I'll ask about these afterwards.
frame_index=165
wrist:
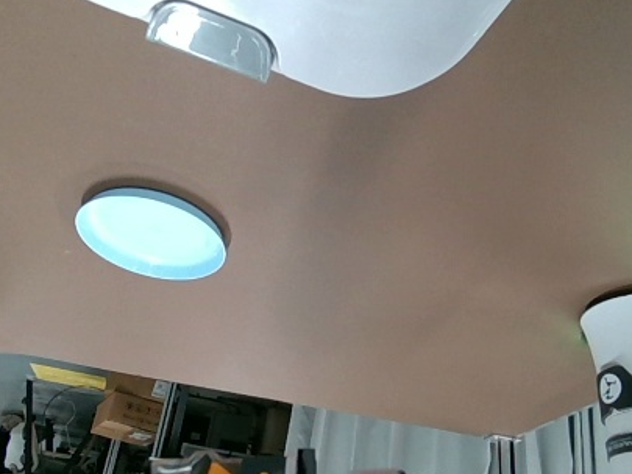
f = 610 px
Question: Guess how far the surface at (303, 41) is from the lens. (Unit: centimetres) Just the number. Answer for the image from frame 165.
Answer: 30.9

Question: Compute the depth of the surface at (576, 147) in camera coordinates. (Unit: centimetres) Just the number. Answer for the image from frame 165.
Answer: 56.2

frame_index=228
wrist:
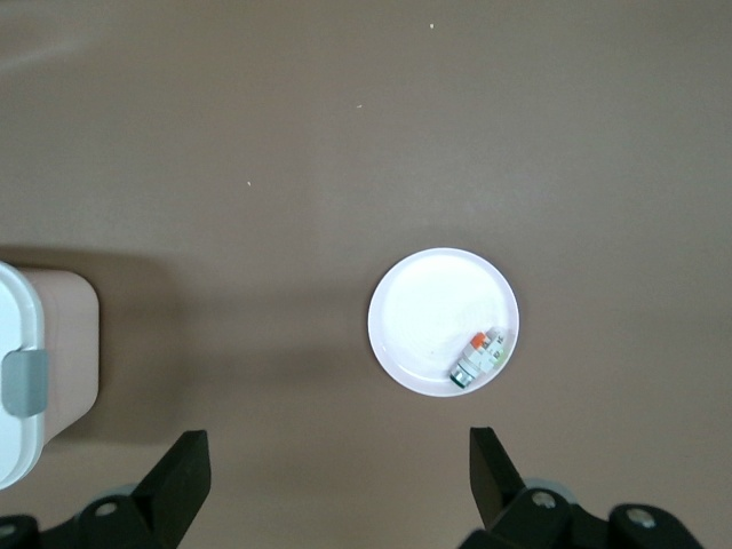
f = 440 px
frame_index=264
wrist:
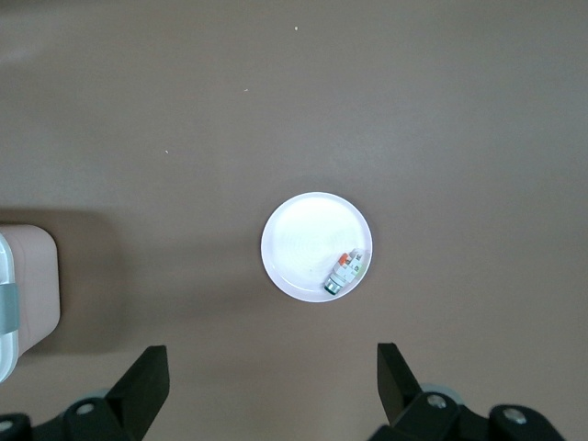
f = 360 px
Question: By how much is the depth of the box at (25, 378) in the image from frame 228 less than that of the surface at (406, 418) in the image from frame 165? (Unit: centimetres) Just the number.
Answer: 87.1

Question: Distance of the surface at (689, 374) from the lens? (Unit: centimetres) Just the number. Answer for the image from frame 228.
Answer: 55.1

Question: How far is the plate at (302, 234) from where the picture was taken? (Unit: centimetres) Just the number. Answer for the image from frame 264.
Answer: 60.3

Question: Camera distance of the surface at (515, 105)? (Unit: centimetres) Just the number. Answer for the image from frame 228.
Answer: 53.3

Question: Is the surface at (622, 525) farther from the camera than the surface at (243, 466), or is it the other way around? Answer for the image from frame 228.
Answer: surface at (243, 466)

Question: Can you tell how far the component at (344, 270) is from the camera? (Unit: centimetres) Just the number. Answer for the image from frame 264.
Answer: 57.3

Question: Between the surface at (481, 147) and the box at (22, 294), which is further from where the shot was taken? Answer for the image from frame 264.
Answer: surface at (481, 147)

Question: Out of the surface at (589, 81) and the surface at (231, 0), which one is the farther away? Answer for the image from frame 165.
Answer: surface at (589, 81)

